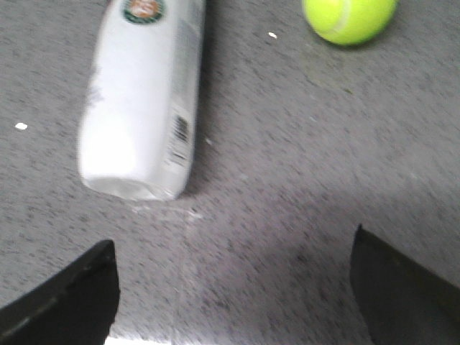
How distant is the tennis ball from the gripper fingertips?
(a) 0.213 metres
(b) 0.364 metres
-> (a) 0.213 metres
